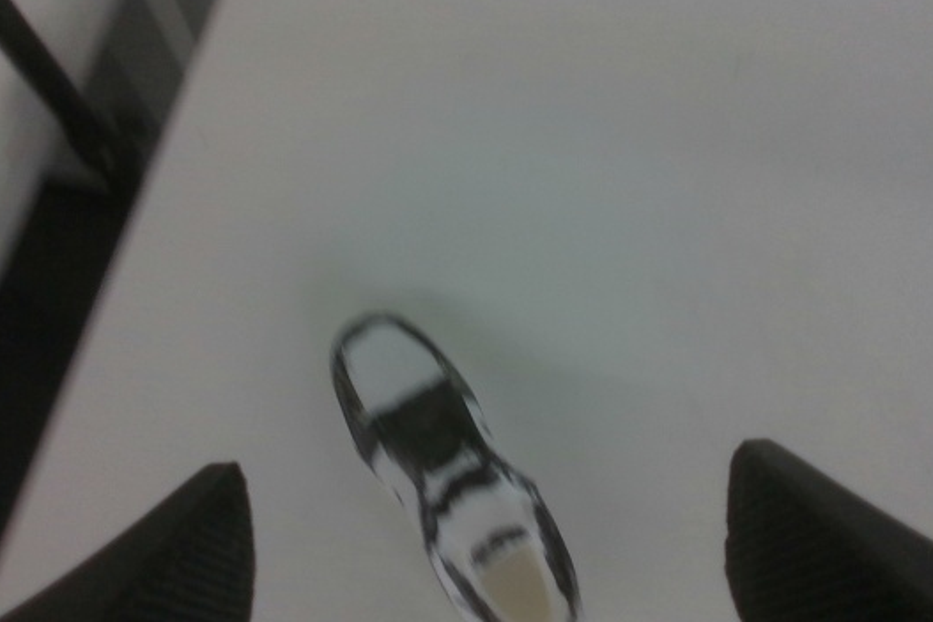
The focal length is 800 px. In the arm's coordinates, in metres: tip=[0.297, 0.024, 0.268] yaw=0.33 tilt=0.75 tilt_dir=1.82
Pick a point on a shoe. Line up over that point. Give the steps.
Shoe: pixel (450, 472)
Spot straight below the gripper: (464, 563)
Gap right in the picture ≈ -0.004 m
Gap up in the picture ≈ 0.032 m
Picture right, in the arm's axes = (cos(yaw), sin(yaw)) = (cos(0.33), sin(0.33)) = (0.946, 0.324)
Picture up, in the arm's axes = (-sin(yaw), cos(yaw)) = (-0.324, 0.946)
Move = gap right × picture right + gap up × picture up = -0.004 × (0.946, 0.324) + 0.032 × (-0.324, 0.946) = (-0.014, 0.029) m
Goal = tip + move = (0.297, 0.024) + (-0.014, 0.029) = (0.283, 0.053) m
Length of the move = √((-0.014)² + 0.029²) = 0.032 m
Lined up before moving (within 0.02 m)? 0.032 ≥ 0.02, so no
